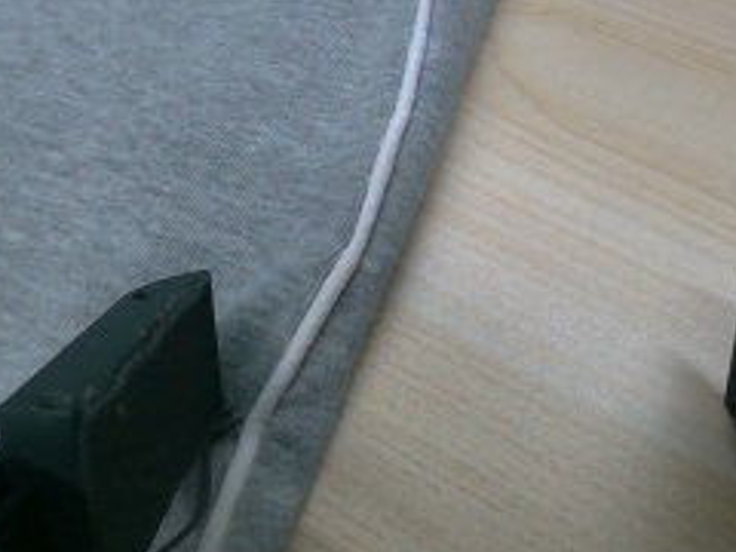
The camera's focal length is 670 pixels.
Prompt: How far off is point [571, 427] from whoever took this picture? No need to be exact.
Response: I'd estimate 98 mm.

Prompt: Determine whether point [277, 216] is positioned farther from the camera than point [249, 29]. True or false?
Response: false

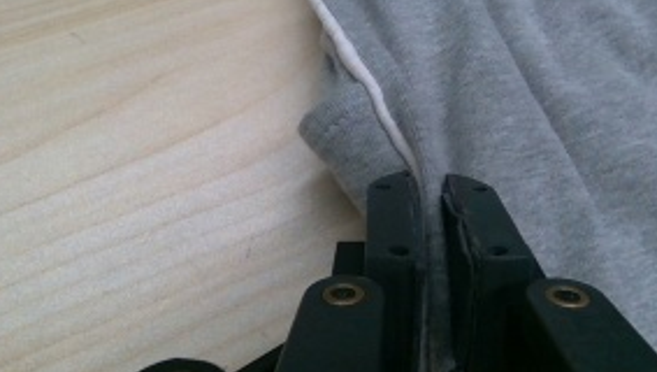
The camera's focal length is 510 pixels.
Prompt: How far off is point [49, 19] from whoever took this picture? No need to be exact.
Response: I'd estimate 157 mm.

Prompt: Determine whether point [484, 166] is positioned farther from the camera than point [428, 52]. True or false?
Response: false

